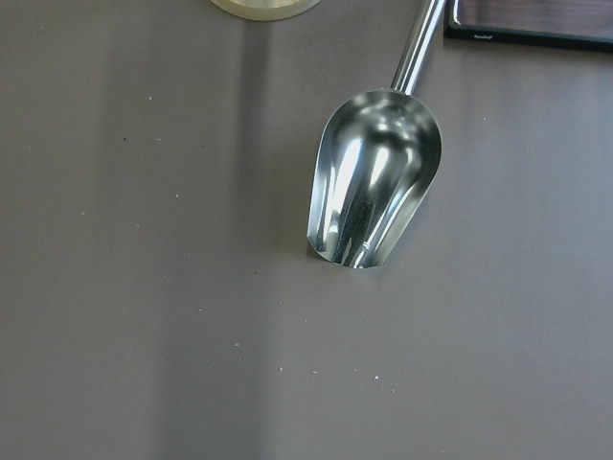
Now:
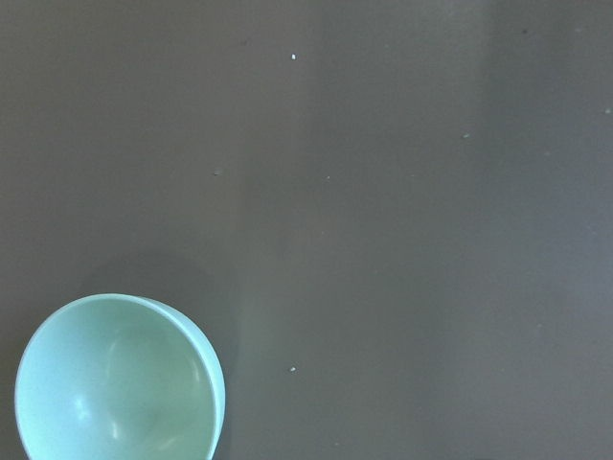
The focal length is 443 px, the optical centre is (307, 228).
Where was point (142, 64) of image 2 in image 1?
out of view
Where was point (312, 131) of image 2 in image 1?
out of view
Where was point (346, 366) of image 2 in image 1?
out of view
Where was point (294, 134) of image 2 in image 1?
out of view
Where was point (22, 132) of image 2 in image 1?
out of view
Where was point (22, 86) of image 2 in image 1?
out of view
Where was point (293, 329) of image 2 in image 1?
out of view
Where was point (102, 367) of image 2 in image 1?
out of view
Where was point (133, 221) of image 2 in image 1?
out of view
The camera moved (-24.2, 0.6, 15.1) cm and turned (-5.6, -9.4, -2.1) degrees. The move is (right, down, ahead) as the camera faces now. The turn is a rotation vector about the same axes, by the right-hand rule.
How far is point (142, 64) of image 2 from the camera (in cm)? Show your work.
In image 1: out of view, so can't triangulate
Estimated depth ≈ 30.0 cm
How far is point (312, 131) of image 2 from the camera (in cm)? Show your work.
In image 1: out of view, so can't triangulate
Estimated depth ≈ 28.1 cm
